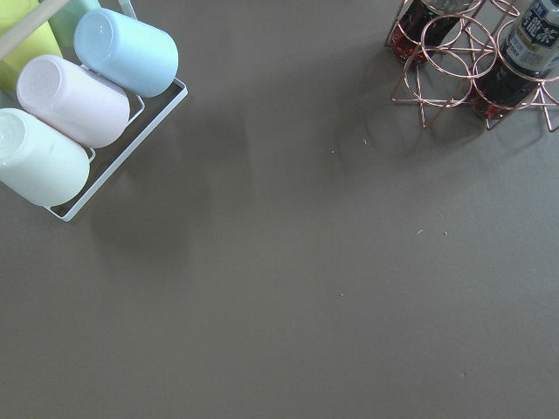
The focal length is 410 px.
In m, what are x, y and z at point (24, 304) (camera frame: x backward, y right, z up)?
(-0.457, -0.288, -0.104)

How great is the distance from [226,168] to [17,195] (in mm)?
256

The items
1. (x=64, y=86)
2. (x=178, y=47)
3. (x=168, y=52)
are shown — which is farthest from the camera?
(x=178, y=47)

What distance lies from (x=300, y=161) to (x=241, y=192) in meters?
0.09

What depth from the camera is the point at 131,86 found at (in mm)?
435

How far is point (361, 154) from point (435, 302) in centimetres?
20.5

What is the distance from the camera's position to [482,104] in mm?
532

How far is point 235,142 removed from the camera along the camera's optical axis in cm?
52.8

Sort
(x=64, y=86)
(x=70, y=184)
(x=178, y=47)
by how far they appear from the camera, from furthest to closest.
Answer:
(x=178, y=47) > (x=70, y=184) > (x=64, y=86)

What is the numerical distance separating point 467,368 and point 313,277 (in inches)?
7.95

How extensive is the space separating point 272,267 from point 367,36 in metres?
0.36

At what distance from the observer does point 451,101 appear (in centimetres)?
55.1

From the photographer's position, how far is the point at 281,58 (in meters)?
0.57

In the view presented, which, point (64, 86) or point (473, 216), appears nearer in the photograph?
point (64, 86)

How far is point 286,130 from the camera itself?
21.13 inches

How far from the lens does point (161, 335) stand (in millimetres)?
454

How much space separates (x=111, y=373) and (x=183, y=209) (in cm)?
19.9

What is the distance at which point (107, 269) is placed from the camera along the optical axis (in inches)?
18.61

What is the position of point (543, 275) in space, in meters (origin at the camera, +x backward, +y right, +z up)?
(-0.496, 0.323, -0.078)

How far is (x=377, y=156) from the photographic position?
53.2 cm

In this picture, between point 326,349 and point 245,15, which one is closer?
point 326,349

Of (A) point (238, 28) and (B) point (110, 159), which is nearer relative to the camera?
(B) point (110, 159)

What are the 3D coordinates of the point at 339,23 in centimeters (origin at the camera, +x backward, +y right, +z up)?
(-59.1, 8.6, 27.5)
